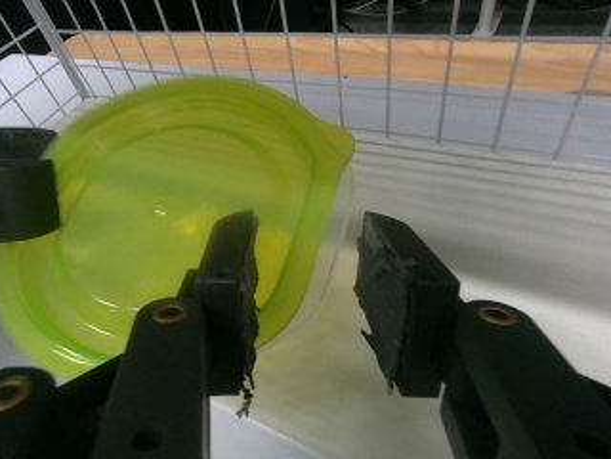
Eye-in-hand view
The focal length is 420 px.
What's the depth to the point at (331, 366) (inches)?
It's about 5.9 inches away.
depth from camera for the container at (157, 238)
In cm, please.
The container at (157, 238) sits about 13.0 centimetres away.
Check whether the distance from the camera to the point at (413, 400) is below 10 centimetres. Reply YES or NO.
NO.
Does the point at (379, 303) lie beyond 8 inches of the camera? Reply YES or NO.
NO.
